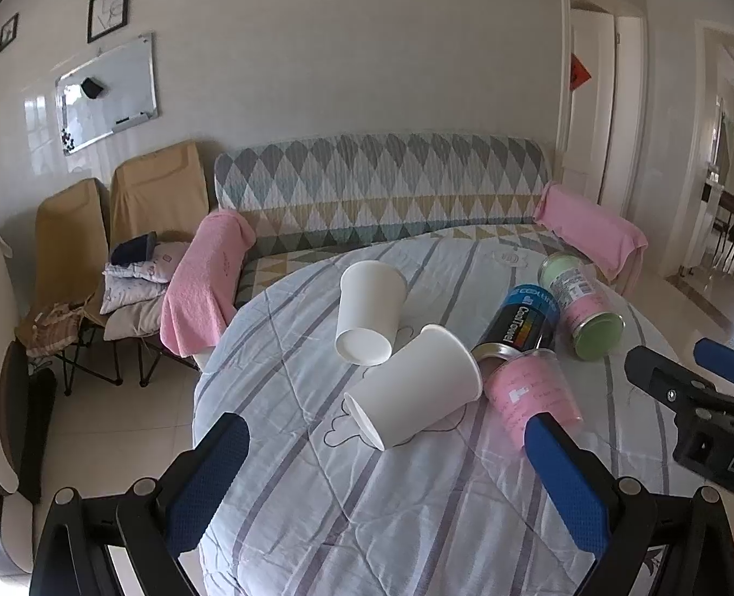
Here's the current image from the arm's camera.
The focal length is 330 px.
Q: What's the camera depth reading for the surface at [635, 247]?
A: Approximately 1011 millimeters.
Q: Between the surface at [345, 101] and the surface at [481, 573], which is at greater depth?
A: The surface at [345, 101].
Q: Depth of the surface at [533, 331] from the viewer?
A: Approximately 256 millimeters.
